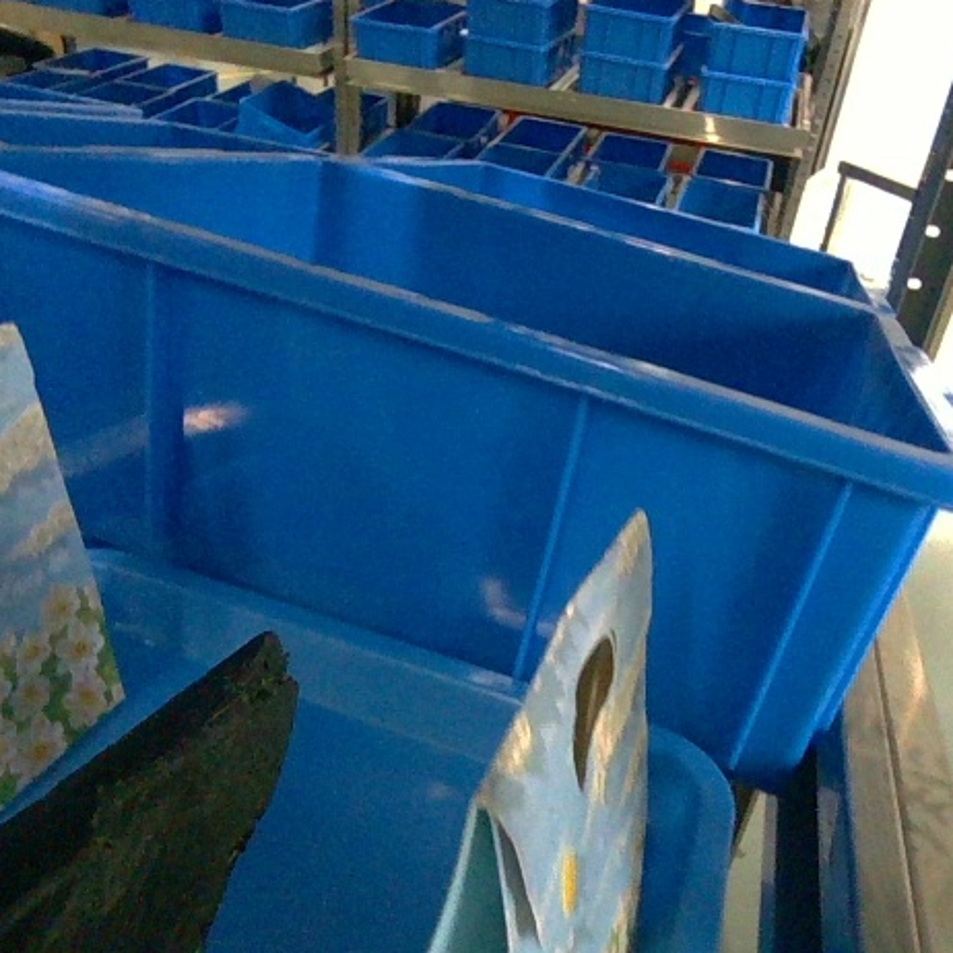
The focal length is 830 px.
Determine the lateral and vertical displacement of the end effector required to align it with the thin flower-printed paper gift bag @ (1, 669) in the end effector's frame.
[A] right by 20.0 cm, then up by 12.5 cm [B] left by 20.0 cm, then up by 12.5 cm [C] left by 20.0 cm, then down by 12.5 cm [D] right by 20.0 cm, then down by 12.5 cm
[C]
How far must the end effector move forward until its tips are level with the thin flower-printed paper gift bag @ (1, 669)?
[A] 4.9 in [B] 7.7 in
[A]
